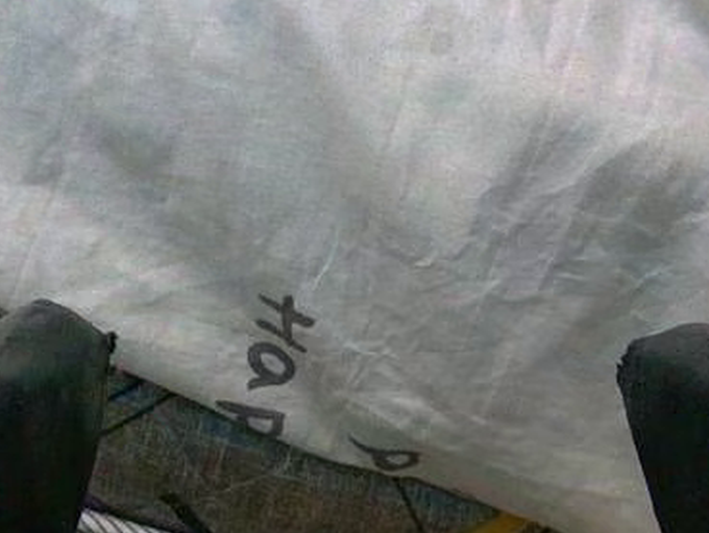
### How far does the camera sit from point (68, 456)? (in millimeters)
In camera coordinates, point (68, 456) has a depth of 83 mm.

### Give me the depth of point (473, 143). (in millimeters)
From the viewpoint of this photo, point (473, 143) is 190 mm away.

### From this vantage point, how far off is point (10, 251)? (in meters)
Point (10, 251) is at a depth of 0.210 m.

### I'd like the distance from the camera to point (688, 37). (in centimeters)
In camera coordinates, point (688, 37) has a depth of 20.3 cm.

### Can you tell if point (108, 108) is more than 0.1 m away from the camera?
Yep

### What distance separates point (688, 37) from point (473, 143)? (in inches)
The direct distance between point (688, 37) and point (473, 143) works out to 2.4 in.

